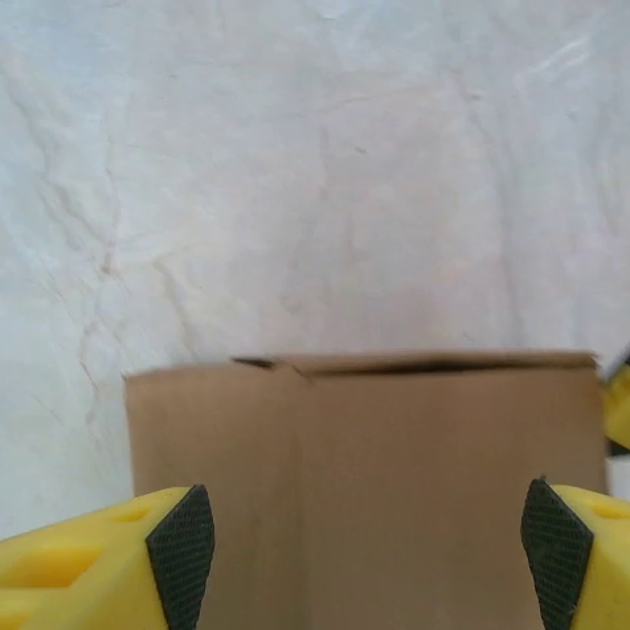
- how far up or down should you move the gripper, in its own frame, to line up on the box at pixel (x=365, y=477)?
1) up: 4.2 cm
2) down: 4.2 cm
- 2
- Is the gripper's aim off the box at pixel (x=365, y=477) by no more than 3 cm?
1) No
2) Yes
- 1
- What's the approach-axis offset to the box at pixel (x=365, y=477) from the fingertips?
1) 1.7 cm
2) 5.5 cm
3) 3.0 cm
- 2
